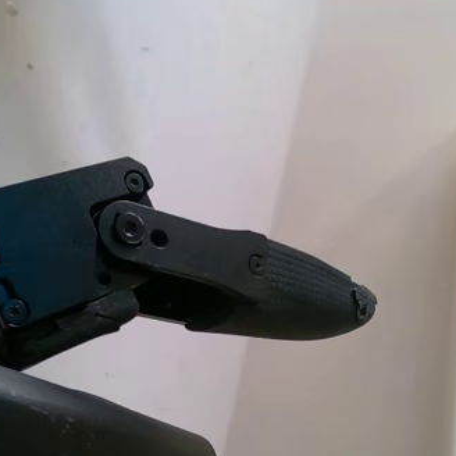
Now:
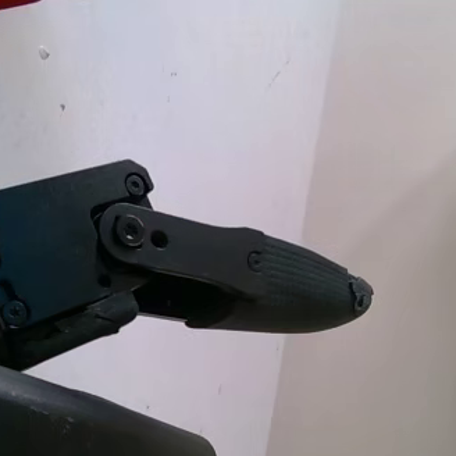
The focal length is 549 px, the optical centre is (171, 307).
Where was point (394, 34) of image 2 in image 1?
[371, 35]
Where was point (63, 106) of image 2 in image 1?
[30, 66]
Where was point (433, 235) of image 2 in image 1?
[401, 234]
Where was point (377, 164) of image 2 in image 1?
[350, 162]
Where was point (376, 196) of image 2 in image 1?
[347, 193]
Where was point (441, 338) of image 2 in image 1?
[405, 334]
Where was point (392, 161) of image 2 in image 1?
[365, 160]
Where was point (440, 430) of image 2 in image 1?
[400, 424]
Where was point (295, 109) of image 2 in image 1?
[271, 100]
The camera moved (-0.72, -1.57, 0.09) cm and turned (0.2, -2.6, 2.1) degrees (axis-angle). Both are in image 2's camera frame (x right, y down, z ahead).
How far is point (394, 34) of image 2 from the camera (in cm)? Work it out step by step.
Same point in image 1: (371, 35)
Lens distortion: small
With the camera's turn undone = (371, 35) rotated by (-0.2, 2.6, -2.1) degrees = (389, 25)
Parallax in y = 25 - 34 = -9 px, too small to triangulate
Estimated depth ~ 90.8 cm
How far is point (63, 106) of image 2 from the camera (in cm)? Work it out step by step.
Same point in image 1: (30, 66)
Lens distortion: small
With the camera's turn undone = (30, 66) rotated by (-0.2, 2.6, -2.1) degrees = (48, 76)
Parallax in y = 76 - 106 = -30 px
Pixels from centre = 76 - 307 = -231 px
Depth = (focal length * move down - pixels from centre * move ahead) / parallax = (549 * (-1.57) - (-231) * 0.09) / (-30) = (-861.93 - (-20.79)) / (-30) = -841.14 / (-30) = 28.0 cm
